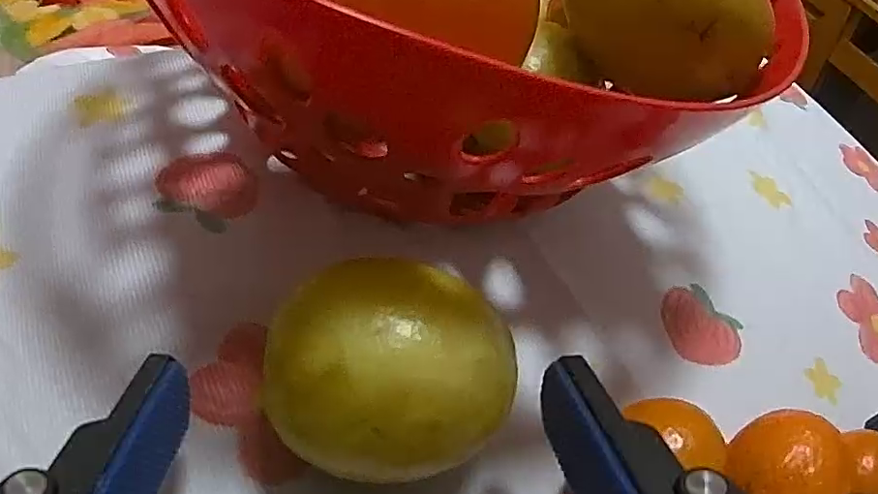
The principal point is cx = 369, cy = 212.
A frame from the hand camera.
- Can you work out the 3D position of the yellow-green lemon relative to the camera? Please use x right, y down, z forward and give the numbers in cm.
= (0.4, 2.9, 10.6)
